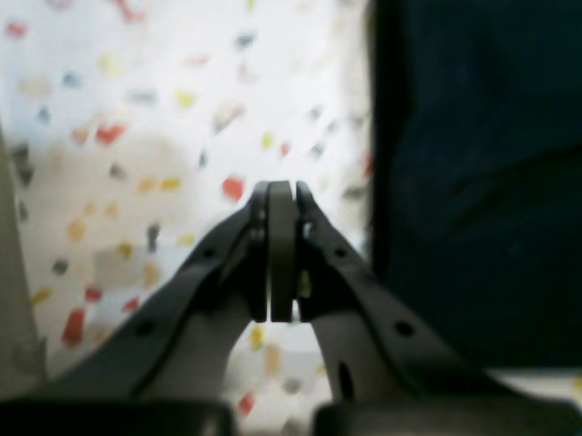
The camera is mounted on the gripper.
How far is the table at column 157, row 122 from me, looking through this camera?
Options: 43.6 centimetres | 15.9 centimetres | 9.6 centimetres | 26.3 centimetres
15.9 centimetres
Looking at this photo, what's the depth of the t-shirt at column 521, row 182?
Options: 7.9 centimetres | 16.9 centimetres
16.9 centimetres
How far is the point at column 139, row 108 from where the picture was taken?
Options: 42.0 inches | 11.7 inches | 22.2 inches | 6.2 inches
6.2 inches
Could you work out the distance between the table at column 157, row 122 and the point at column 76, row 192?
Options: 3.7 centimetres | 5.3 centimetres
5.3 centimetres
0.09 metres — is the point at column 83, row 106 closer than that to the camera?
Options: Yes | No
No
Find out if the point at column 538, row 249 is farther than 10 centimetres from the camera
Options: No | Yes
Yes
